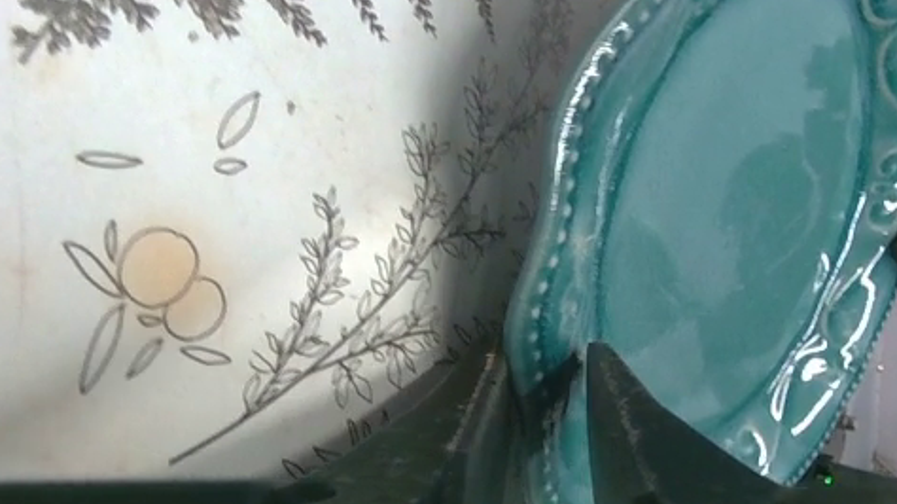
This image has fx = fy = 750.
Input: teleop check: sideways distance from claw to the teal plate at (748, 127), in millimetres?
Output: right 53
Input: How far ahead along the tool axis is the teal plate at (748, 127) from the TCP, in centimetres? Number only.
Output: 7.5
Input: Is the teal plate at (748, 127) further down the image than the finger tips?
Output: no
